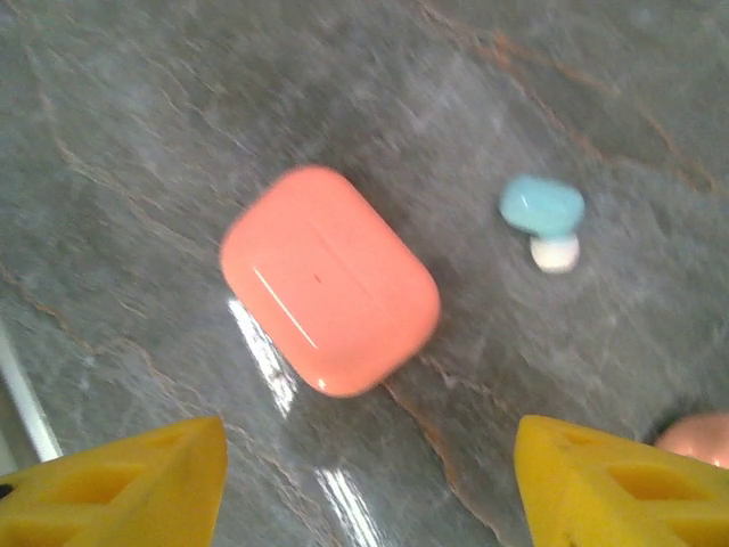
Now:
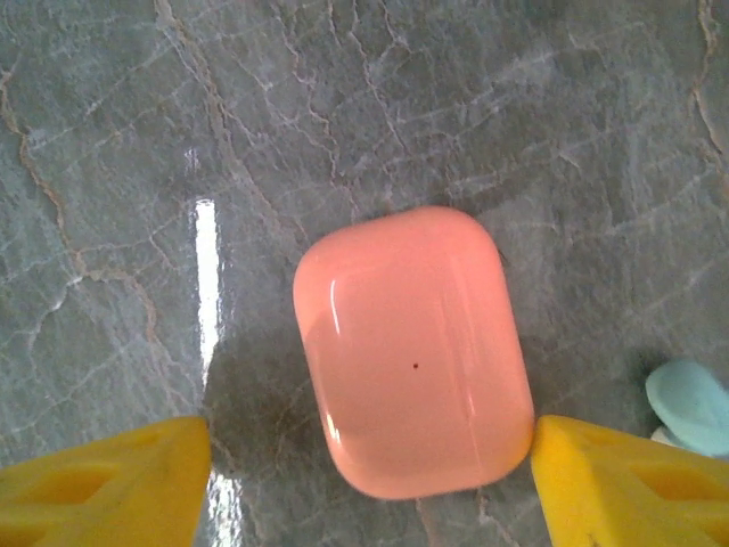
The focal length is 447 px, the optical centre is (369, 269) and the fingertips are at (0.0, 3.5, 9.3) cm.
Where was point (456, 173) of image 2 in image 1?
[297, 149]
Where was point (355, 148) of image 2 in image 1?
[224, 171]
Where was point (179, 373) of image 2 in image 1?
[182, 388]
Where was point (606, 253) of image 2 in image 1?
[425, 140]
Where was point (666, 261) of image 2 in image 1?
[470, 121]
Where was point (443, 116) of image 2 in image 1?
[269, 118]
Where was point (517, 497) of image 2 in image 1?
[465, 350]
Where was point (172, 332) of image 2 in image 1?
[165, 361]
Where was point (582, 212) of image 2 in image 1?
[392, 123]
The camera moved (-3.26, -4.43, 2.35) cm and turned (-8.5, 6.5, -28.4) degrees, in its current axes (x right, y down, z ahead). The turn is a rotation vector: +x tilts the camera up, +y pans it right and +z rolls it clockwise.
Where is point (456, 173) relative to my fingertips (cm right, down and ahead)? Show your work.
In image 1: (297, 149)
Lens distortion: small
Without the rotation = (297, 149) rotated by (8.5, -6.5, 28.4) degrees = (329, 39)
Parallax in y = 39 - 173 = -134 px
Pixels from centre = 39 - 269 = -230 px
Depth = (focal length * move down - pixels from centre * move ahead) / parallax = (447 * (-4.43) - (-230) * 2.35) / (-134) = (-1980.21 - (-540.5)) / (-134) = -1439.71 / (-134) = 10.7 cm
Right of the camera = (x - centre x) * depth / focal length = (456 - 369) * 10.7 / 447 = 2.1 cm
Down from the camera = (y - centre y) * depth / focal length = (173 - 269) * 10.7 / 447 = -2.3 cm
Offset = (right, down, depth) - fingertips = (2.1, -2.3, 10.7) - (0.0, 3.5, 9.3) = (2.1, -5.8, 1.4) cm
Would closing now pinch that exact spot? no
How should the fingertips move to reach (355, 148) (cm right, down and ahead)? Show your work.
In image 1: (224, 171)
Lens distortion: small
Without the rotation = (224, 171) rotated by (8.5, -6.5, 28.4) degrees = (246, 19)
Parallax in y = 19 - 148 = -129 px
Pixels from centre = 19 - 269 = -250 px
Depth = (focal length * move down - pixels from centre * move ahead) / parallax = (447 * (-4.43) - (-250) * 2.35) / (-129) = (-1980.21 - (-587.5)) / (-129) = -1392.71 / (-129) = 10.8 cm
Right of the camera = (x - centre x) * depth / focal length = (355 - 369) * 10.8 / 447 = -0.3 cm
Down from the camera = (y - centre y) * depth / focal length = (148 - 269) * 10.8 / 447 = -2.9 cm
Offset = (right, down, depth) - fingertips = (-0.3, -2.9, 10.8) - (0.0, 3.5, 9.3) = (-0.3, -6.4, 1.5) cm
Would closing now pinch that exact spot? no
